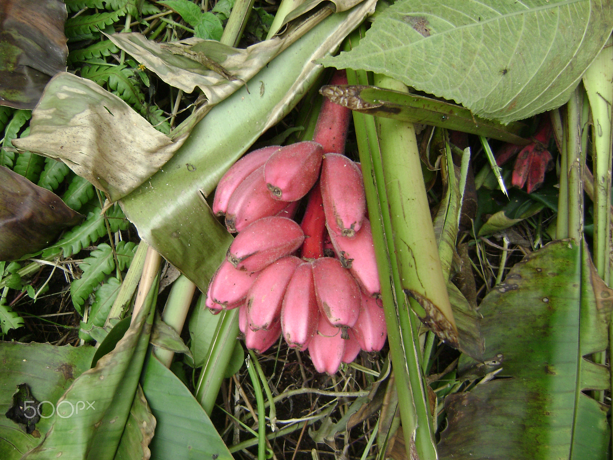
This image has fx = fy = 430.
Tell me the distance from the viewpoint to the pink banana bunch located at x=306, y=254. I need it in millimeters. 383 mm
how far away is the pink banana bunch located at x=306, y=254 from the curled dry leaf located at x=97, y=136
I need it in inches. 8.1 in
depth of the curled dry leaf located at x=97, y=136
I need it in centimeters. 36.9 cm
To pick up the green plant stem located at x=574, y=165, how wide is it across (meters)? 0.014 m
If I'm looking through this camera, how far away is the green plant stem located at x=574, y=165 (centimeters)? 42.3 cm
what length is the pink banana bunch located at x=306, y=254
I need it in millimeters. 246 mm
